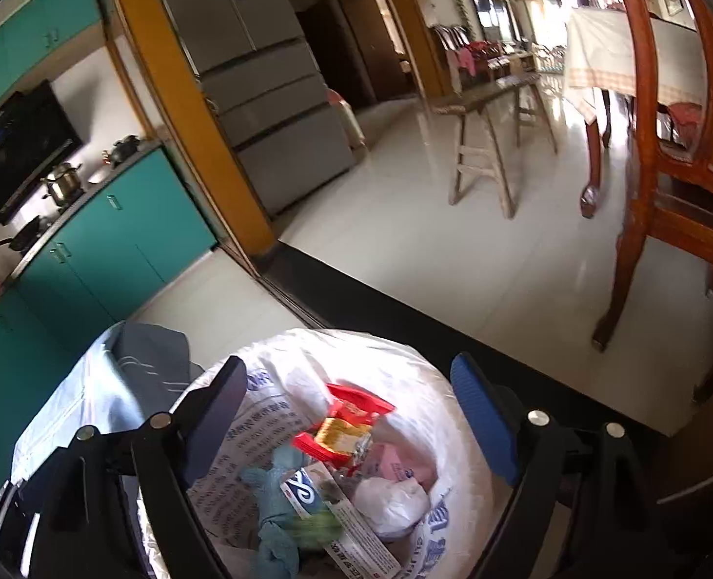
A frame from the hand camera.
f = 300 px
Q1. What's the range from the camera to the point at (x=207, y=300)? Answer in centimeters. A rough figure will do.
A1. 134

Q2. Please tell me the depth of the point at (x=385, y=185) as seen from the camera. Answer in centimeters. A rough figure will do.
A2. 158

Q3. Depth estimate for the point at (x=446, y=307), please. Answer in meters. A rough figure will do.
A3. 0.86

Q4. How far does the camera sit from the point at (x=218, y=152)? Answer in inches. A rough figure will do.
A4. 44

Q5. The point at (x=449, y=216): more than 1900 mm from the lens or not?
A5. no

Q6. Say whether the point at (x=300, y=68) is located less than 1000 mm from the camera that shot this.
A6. no

